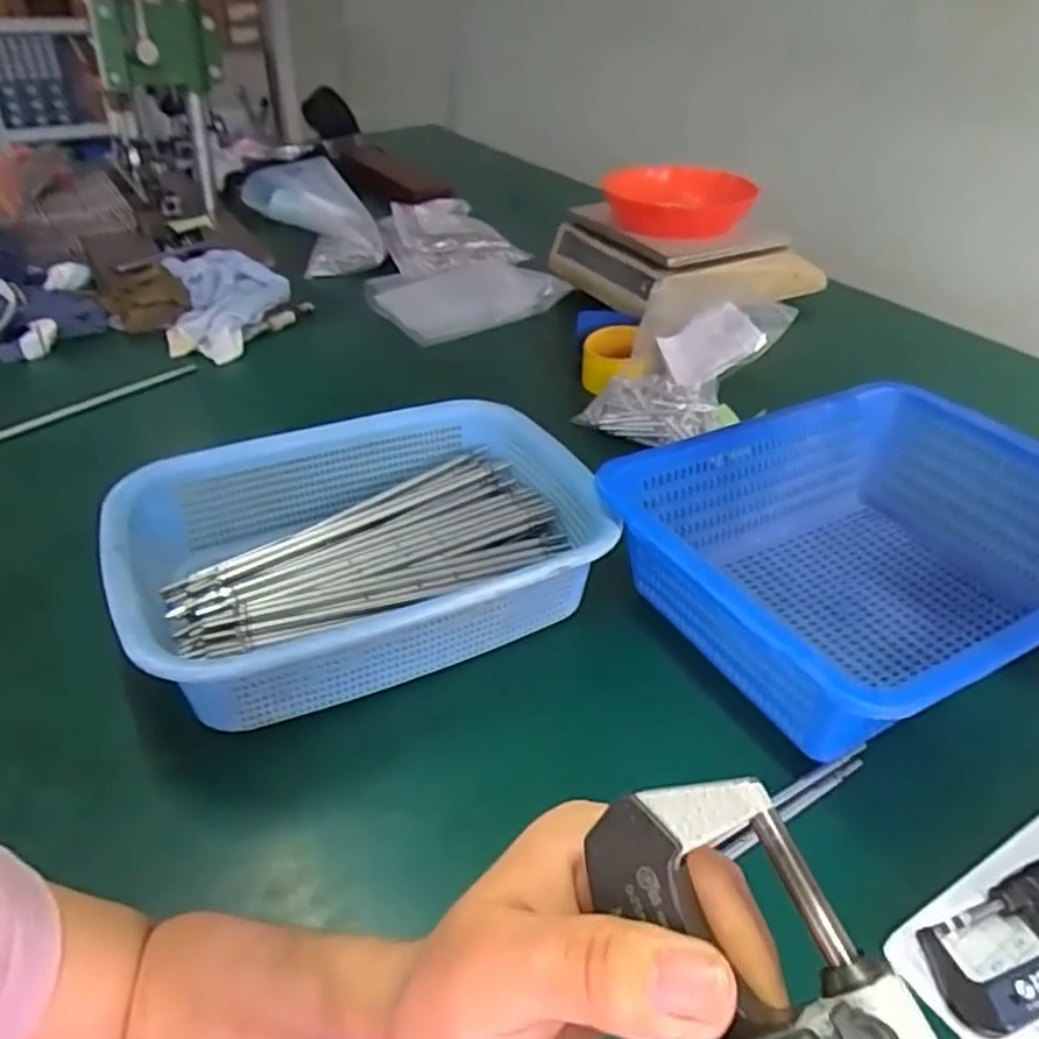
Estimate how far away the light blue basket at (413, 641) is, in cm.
57.1
